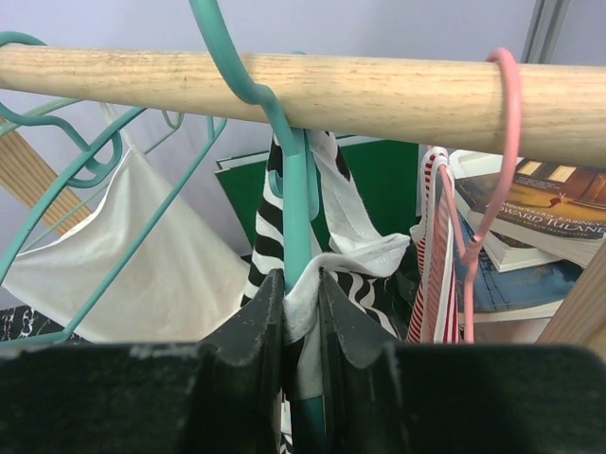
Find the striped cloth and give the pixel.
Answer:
[265, 236]

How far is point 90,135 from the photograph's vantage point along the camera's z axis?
563mm

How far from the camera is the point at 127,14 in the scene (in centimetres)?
46.3

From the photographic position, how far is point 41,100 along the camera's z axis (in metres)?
0.511

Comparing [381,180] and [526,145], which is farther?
[381,180]

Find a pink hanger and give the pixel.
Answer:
(512, 123)

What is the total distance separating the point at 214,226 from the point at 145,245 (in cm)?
25.3

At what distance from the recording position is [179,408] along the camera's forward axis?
0.034 meters

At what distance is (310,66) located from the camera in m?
0.135

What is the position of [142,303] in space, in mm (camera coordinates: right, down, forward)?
(-245, 107, 549)

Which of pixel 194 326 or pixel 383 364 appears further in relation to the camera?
pixel 194 326

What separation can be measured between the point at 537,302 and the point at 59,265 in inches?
20.02

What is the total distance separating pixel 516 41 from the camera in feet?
1.797

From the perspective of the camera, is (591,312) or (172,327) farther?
(172,327)

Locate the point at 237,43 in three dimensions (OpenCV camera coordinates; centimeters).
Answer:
(-9.5, -25.6, 50.1)

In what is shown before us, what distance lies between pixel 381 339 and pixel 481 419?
5.1cm

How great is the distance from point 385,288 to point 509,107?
0.629 m

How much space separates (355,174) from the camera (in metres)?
0.593

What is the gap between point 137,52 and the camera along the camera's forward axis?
0.581 feet
